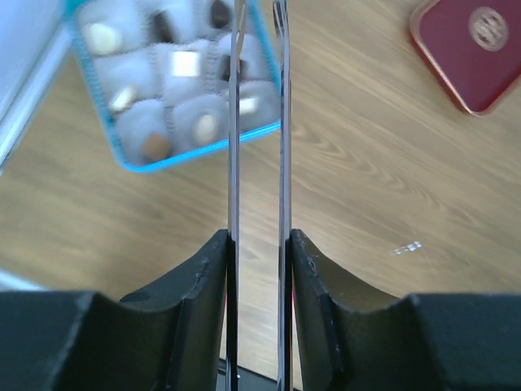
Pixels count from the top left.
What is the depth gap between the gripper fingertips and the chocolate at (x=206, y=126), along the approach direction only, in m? 0.205 m
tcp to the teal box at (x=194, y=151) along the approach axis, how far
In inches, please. 6.2 in
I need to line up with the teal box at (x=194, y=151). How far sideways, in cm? left 6.6 cm
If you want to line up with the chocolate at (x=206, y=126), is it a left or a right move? left
